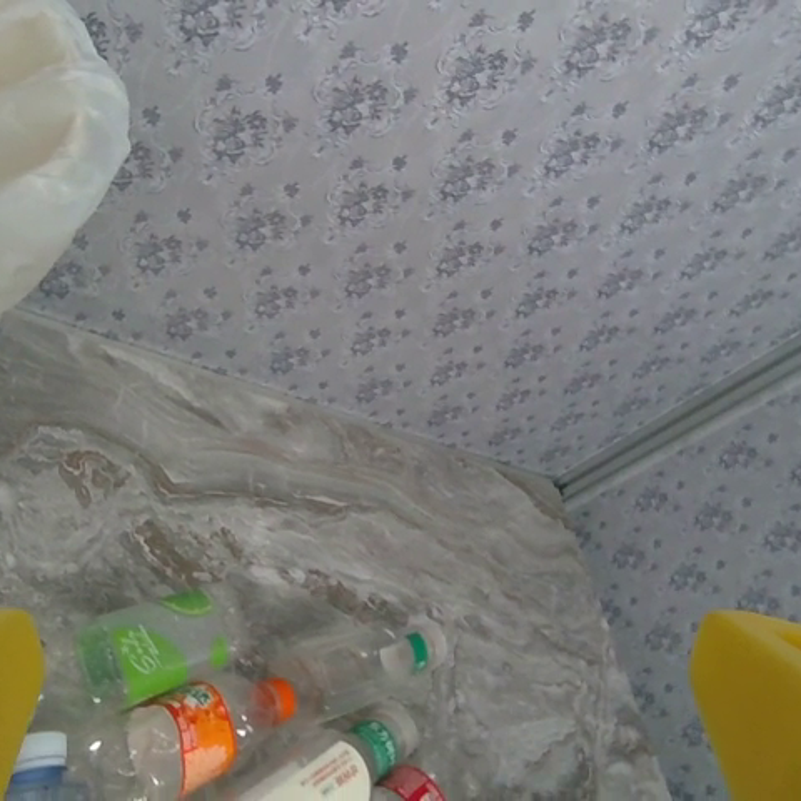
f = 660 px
TCP correction for the green label at column 152, row 663 (m; positive means right and down): (-0.128, +0.245)
fingertip advance needed to reach the green label at column 152, row 663 (m): 0.221
